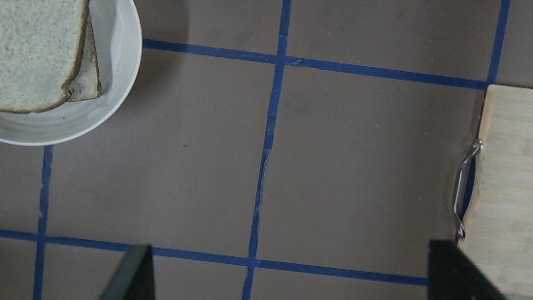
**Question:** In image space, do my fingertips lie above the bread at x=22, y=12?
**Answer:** No.

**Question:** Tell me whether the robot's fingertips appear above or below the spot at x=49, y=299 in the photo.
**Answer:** In the photo, the robot's fingertips are above the spot at x=49, y=299.

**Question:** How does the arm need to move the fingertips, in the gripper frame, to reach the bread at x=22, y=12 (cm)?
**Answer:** You'd move 21.9 cm left, 9.9 cm up and 25.3 cm forward.

